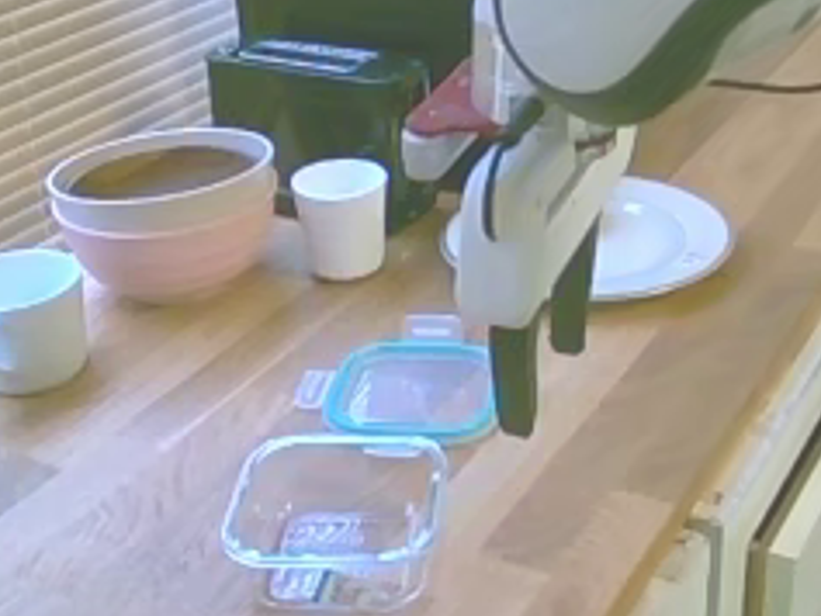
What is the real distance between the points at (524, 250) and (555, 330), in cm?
18.9
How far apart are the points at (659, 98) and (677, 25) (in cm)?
3.6
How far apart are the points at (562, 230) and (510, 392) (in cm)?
10.1
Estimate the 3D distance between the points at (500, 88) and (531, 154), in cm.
4.1
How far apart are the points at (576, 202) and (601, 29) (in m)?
0.210
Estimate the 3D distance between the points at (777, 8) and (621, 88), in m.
0.088
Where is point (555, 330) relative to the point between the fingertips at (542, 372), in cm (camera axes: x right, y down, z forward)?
1.2, -2.3, 3.2
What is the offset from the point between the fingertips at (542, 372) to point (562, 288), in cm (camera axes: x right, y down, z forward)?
1.4, -4.8, 1.6
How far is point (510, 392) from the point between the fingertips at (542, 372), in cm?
5.3
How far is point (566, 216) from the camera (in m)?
0.702
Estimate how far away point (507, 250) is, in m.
0.647
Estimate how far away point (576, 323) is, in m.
0.817
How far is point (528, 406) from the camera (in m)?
0.748
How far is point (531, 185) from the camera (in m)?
0.638
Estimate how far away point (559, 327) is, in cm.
82.4
